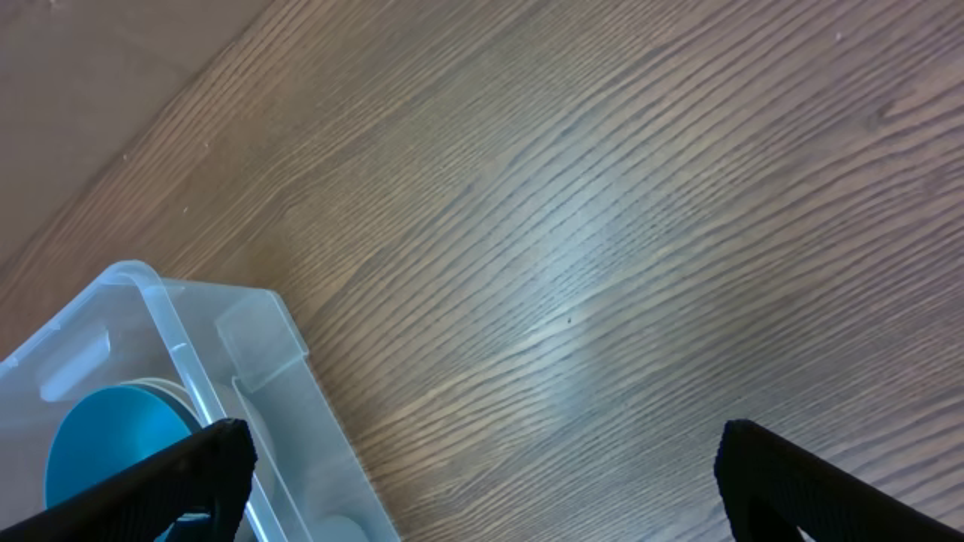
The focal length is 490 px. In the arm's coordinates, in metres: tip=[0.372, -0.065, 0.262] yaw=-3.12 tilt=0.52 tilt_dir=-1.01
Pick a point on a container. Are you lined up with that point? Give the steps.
Container: at (79, 356)
Spot straight below the gripper: (584, 321)
Gap right in the picture ≈ -0.368 m
Gap up in the picture ≈ -0.031 m
Picture right, in the arm's axes = (cos(yaw), sin(yaw)) = (cos(-3.12), sin(-3.12)) = (-1.000, -0.022)
Picture up, in the arm's axes = (-sin(yaw), cos(yaw)) = (0.022, -1.000)
Move = gap right × picture right + gap up × picture up = -0.368 × (-1.000, -0.022) + (-0.031) × (0.022, -1.000) = (0.367, 0.039) m
New position = tip + move = (0.372, -0.065) + (0.367, 0.039) = (0.739, -0.026) m
Distance to move = √(0.367² + 0.039²) = 0.369 m
Lined up (within 0.02 m)? 0.369 ≥ 0.02, so no
